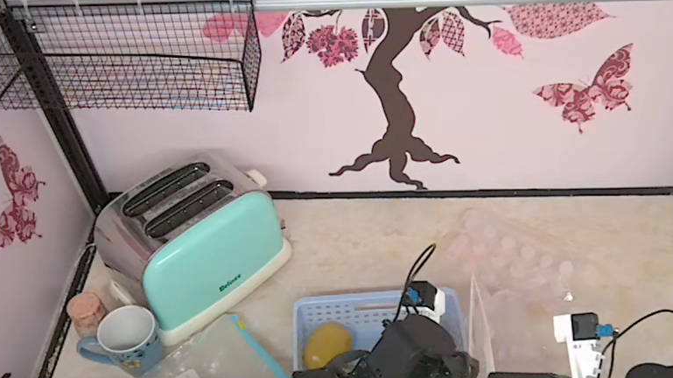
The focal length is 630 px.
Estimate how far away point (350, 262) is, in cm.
113.7
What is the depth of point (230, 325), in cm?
99.6
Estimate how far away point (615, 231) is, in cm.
118.1
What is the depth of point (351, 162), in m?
1.226
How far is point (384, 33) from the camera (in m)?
1.030
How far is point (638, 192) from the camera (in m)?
1.250
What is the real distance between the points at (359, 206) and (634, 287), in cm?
52.0
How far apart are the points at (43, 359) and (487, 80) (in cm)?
88.8
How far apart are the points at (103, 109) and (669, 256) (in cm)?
103.9
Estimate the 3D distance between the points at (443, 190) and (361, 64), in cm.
31.1
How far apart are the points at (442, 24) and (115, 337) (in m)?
0.701
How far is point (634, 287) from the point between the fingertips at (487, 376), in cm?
46.7
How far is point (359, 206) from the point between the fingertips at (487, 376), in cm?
54.9
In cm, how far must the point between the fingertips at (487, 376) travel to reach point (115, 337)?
55.5
